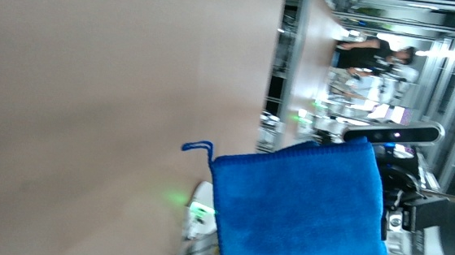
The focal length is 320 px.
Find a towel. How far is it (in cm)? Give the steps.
Pixel: (298, 208)
Edges: (216, 223), (382, 211)
Size in the image = sqrt((382 - 216)**2 + (223 - 211)**2) = 166 px
True size ~ 11.7 cm
Depth = focal length * true size / size in the image = 320 * 11.7 / 166 = 22.6 cm
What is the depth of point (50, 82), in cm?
50.6
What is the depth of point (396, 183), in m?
0.33
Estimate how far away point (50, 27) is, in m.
0.48
